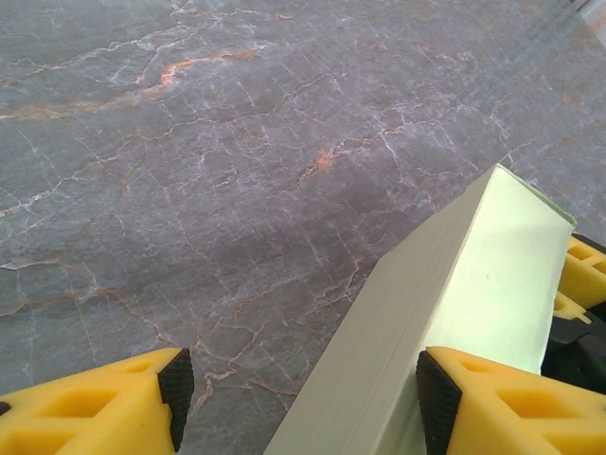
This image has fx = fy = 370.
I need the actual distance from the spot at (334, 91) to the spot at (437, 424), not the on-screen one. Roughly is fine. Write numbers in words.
ten inches
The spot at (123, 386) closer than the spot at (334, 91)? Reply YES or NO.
YES
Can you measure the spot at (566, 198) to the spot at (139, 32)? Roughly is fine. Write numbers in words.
fifteen inches
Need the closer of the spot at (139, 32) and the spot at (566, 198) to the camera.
the spot at (139, 32)
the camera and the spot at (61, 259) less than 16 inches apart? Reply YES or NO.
YES
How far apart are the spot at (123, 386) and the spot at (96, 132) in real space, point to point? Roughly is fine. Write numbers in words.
seven inches
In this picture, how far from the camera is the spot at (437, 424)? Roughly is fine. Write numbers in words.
three inches
